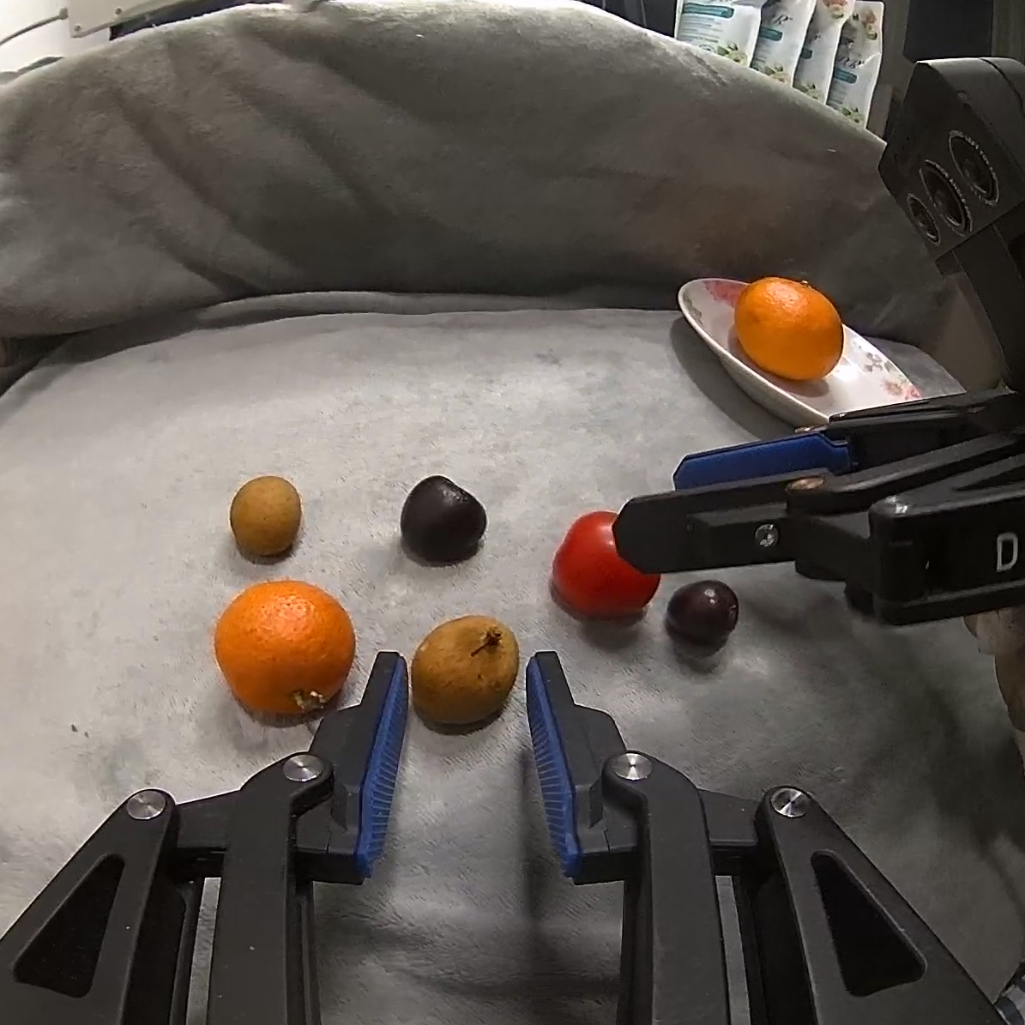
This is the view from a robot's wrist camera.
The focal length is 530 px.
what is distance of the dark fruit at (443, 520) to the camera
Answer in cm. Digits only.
16.4
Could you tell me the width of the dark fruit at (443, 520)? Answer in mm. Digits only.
28
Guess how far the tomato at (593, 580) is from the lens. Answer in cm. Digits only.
14.9
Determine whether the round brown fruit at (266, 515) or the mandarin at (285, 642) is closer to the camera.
mandarin
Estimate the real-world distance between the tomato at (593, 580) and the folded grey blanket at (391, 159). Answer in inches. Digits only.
9.0
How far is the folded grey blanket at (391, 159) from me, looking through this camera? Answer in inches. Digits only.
8.6
